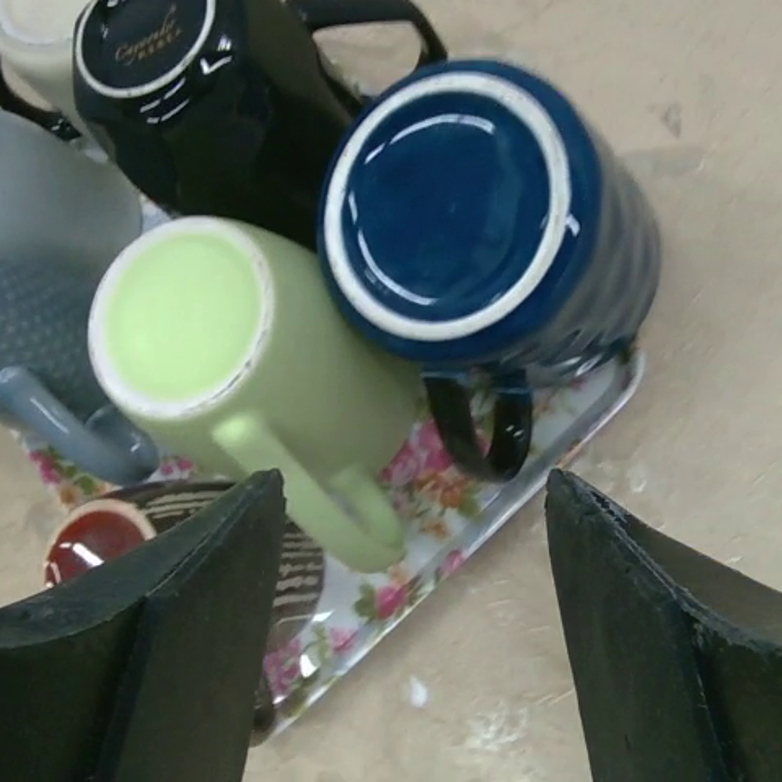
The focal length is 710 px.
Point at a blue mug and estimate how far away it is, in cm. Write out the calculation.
Position in the image: (483, 204)
Edge pixels: (483, 366), (494, 61)
Size in pixels = sqrt((494 - 483)^2 + (366 - 61)^2) = 305 px
Actual size ≈ 7.8 cm
Distance from the camera = focal length * actual size / size in pixels = 710 * 7.8 / 305 = 18.2 cm
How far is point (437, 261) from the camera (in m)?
0.19
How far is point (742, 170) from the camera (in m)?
0.26
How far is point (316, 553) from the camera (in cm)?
26.6
